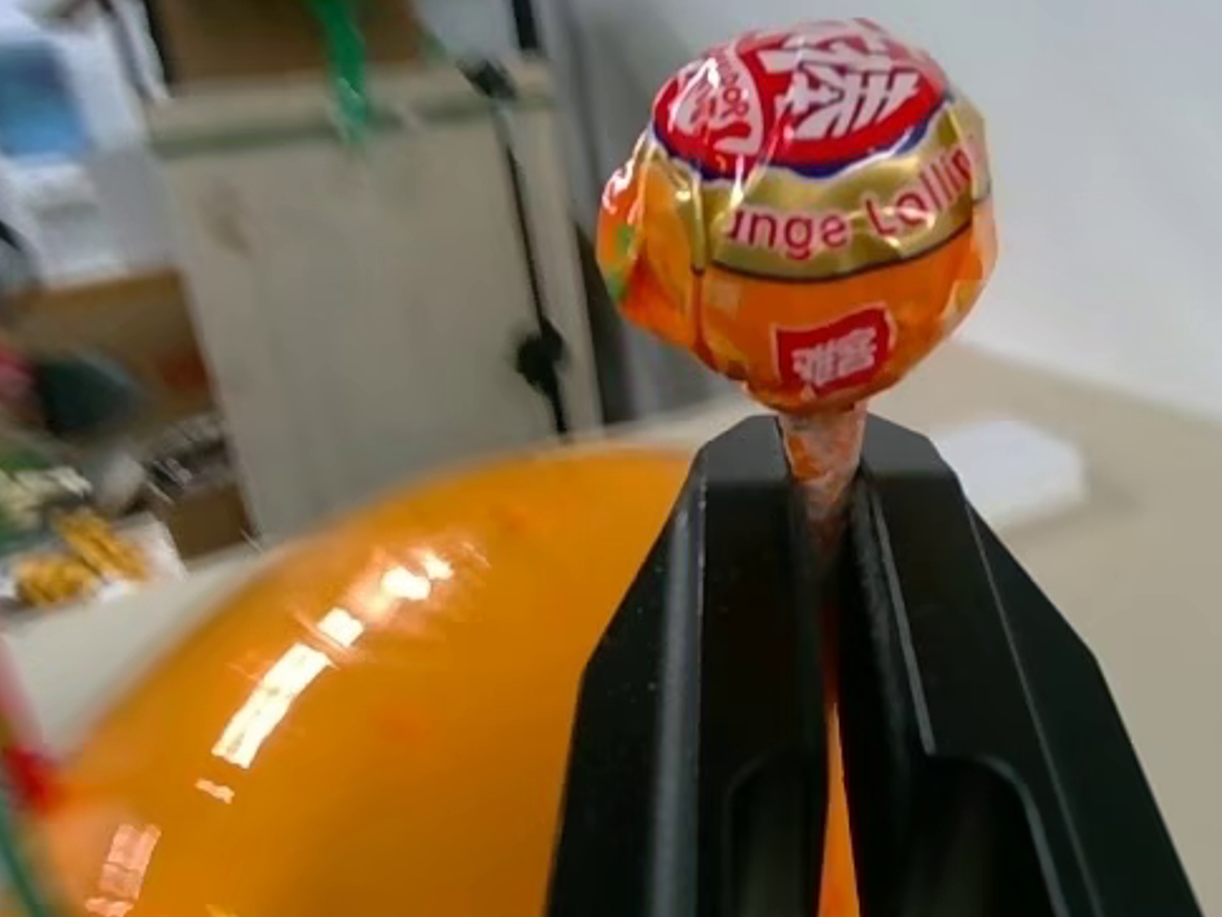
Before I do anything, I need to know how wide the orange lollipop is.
Something like 2.7 cm.
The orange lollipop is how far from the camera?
Roughly 6.8 cm.
